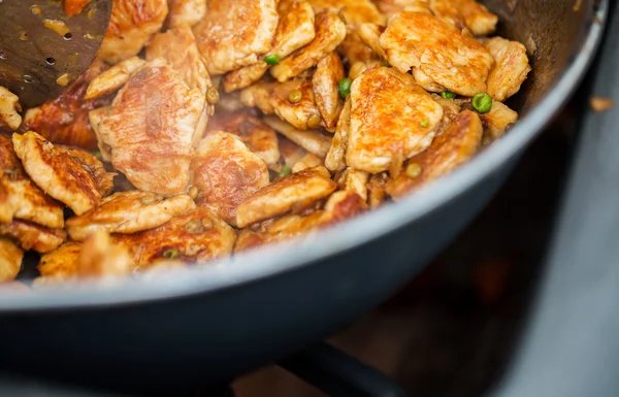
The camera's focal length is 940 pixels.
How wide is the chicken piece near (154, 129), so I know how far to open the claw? 5.5cm or so.
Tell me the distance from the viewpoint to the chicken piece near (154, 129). It's roughly 39.3cm from the lens.
